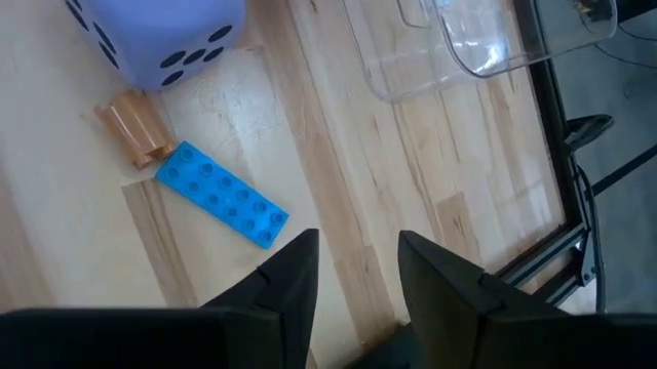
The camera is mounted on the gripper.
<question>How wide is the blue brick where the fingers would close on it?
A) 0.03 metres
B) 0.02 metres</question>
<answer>A</answer>
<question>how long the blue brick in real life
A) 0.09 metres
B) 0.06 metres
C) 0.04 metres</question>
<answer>A</answer>
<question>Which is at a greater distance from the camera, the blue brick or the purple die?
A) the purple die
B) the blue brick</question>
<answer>B</answer>
